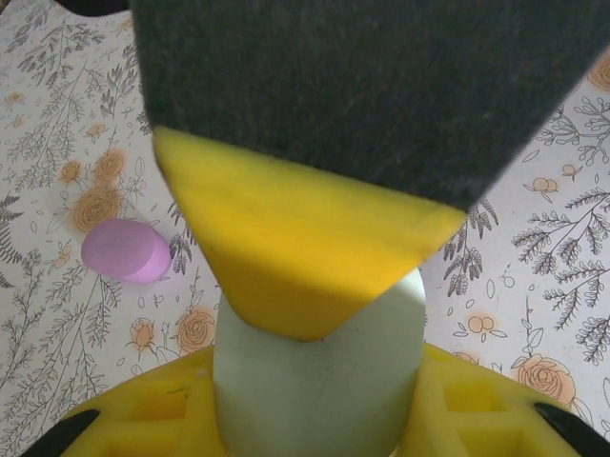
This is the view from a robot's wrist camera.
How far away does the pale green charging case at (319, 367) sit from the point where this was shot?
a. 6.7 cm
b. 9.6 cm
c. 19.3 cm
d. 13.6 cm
a
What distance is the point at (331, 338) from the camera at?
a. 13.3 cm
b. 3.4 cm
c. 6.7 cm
c
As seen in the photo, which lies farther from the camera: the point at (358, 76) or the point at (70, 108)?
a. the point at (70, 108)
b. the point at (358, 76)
a
